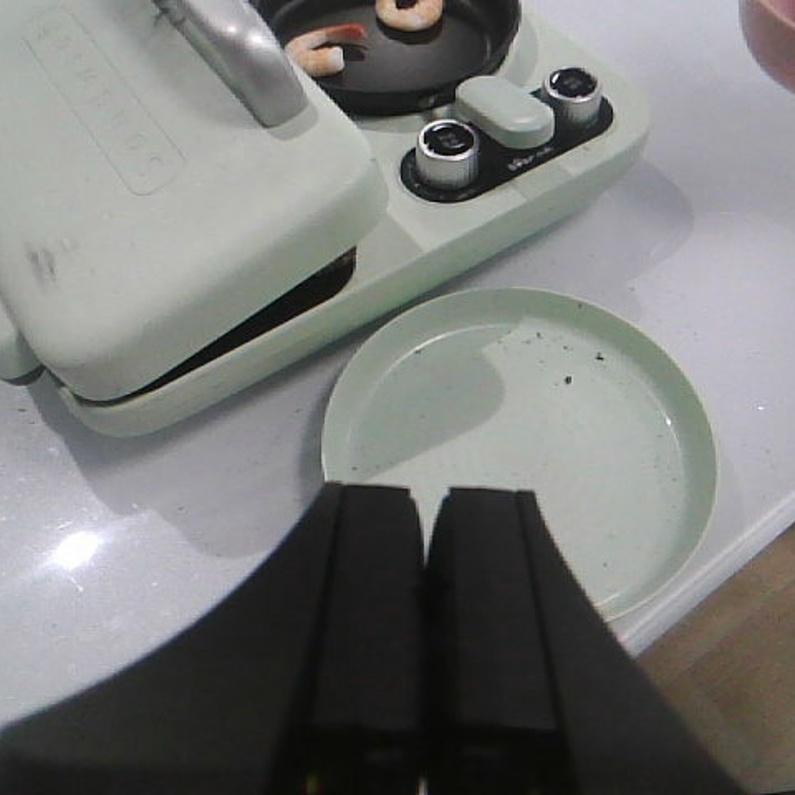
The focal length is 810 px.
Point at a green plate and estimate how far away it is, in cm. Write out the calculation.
Location: (489, 388)
Opposite edges: (365, 344), (708, 513)
Apparent span = sqrt((708 - 365)**2 + (513 - 344)**2) = 382 px
Real span ~ 18.2 cm
Distance = focal length * real span / apparent span = 810 * 18.2 / 382 = 38.6 cm
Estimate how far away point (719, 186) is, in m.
0.509
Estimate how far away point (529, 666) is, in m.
0.077
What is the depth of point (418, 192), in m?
0.419
